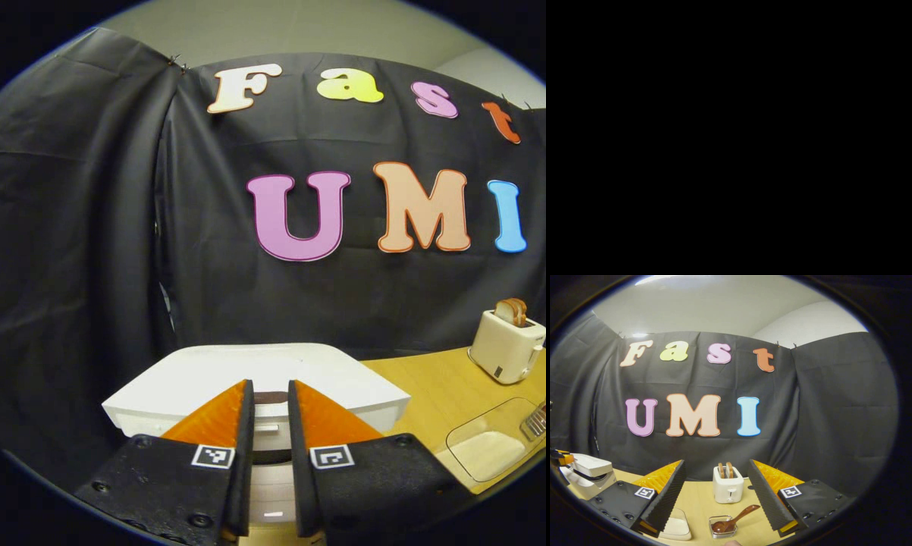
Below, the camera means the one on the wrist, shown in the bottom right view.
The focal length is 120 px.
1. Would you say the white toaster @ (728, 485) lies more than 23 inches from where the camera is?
nope
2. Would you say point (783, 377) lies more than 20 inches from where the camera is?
yep
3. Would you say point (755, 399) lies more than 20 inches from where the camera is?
yep
